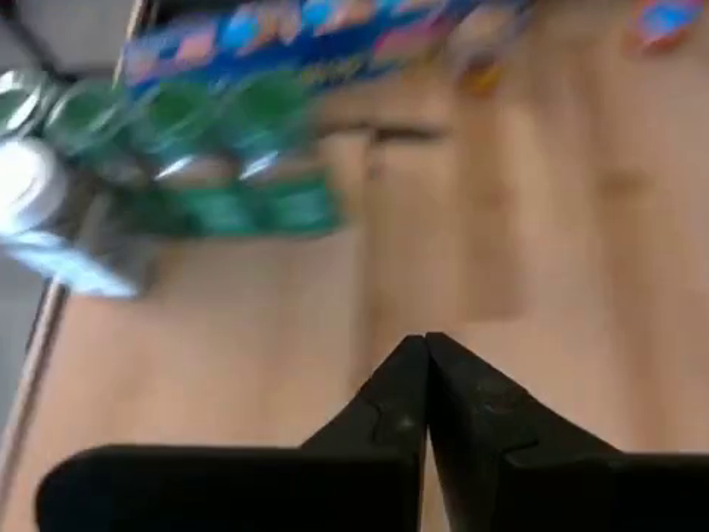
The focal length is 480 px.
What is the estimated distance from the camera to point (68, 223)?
0.789ft

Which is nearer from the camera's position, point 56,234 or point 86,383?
point 56,234

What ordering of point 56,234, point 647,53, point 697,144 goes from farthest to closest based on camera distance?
1. point 647,53
2. point 697,144
3. point 56,234

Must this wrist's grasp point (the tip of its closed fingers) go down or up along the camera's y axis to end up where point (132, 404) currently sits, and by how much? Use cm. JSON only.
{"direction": "down", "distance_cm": 6.1}

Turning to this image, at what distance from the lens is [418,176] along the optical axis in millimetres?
379

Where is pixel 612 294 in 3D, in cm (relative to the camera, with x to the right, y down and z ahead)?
(17.9, 2.0, 32.3)

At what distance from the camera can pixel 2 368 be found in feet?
4.111

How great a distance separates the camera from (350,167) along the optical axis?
0.337 meters

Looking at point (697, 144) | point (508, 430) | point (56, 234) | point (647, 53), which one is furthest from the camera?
point (647, 53)

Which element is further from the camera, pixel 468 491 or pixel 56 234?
pixel 56 234

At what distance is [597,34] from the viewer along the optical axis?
41.9 cm

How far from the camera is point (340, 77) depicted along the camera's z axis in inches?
16.58

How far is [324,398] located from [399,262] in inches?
4.78

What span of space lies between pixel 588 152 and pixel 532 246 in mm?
97

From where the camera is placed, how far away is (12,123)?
0.238 metres

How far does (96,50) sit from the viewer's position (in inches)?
67.21

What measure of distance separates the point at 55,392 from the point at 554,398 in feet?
1.012

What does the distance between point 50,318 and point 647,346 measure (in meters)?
0.396

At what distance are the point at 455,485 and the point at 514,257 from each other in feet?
0.939

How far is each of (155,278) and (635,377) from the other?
0.318m

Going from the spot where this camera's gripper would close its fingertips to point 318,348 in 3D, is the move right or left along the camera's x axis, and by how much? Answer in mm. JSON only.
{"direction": "left", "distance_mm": 36}

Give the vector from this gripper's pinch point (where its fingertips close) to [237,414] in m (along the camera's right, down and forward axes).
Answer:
(-0.082, 0.065, 0.167)

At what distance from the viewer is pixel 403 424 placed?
0.063 meters

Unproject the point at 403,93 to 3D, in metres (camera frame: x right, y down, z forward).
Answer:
(0.043, -0.149, 0.415)

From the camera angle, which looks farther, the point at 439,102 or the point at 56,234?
the point at 439,102

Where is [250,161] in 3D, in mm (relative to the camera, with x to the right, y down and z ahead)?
(-52, -52, 242)

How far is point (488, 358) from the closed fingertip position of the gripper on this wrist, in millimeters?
224
